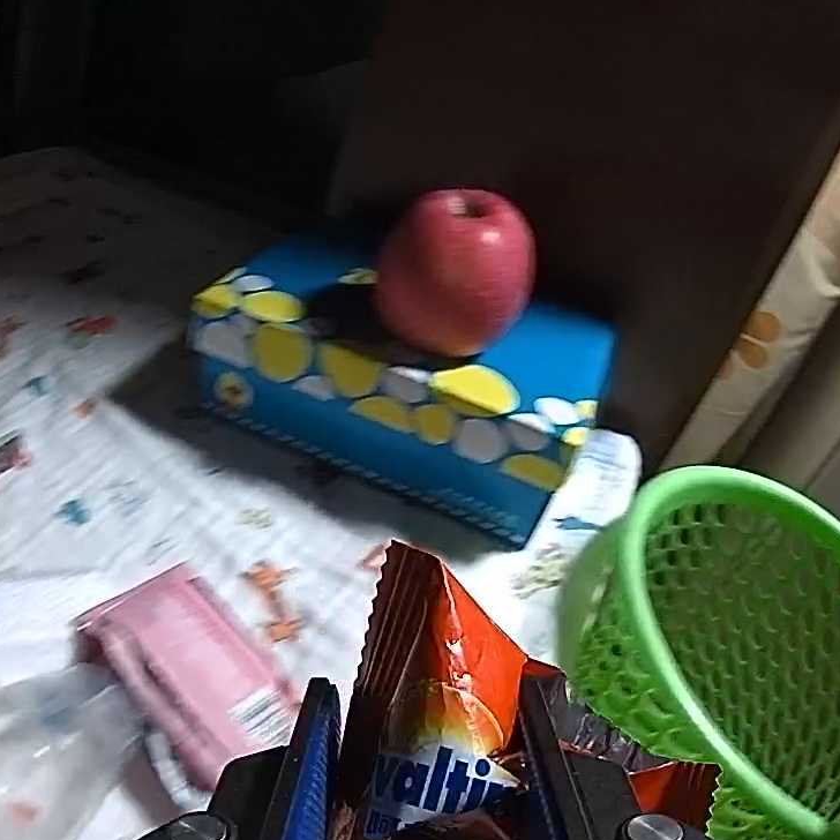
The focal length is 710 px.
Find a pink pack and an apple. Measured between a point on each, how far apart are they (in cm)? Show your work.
Pink pack: at (172, 642), depth ~ 27.2 cm
Apple: at (454, 277), depth ~ 32.6 cm
Gap in the image plane ~ 20.2 cm
Depth gap = 32.6 - 27.2 = 5.4 cm
Total distance = sqrt(gap in the image plane**2 + depth gap**2) = sqrt(20.2**2 + 5.4**2) = 20.9 cm
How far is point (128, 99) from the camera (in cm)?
64.2
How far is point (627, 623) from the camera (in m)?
0.318
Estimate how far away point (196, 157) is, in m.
0.653
